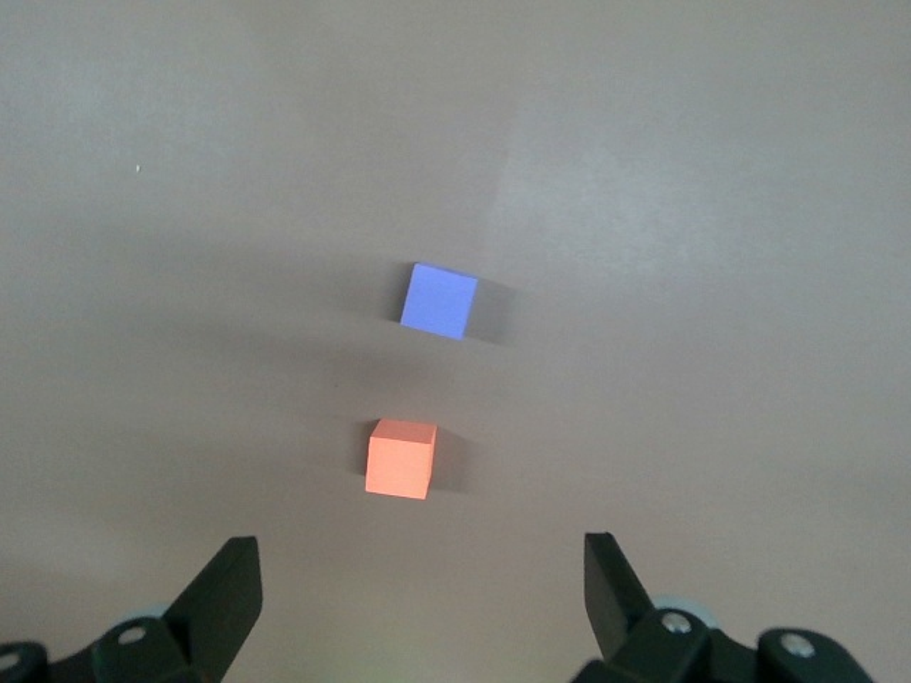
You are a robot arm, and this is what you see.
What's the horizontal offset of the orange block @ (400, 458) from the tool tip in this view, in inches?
Around 1.8 in to the left.
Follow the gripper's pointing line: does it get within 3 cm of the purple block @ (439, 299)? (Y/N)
N
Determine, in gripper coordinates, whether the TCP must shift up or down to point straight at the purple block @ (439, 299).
Go up.
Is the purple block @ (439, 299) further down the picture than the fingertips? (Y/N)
N.
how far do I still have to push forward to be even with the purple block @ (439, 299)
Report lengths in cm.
Still 37.0 cm.
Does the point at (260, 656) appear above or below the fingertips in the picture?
In the picture, the point at (260, 656) is below the fingertips.
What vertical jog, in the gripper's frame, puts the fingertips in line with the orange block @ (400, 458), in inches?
Move 4.0 in down.
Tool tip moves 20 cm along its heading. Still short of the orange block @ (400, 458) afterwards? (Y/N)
Y
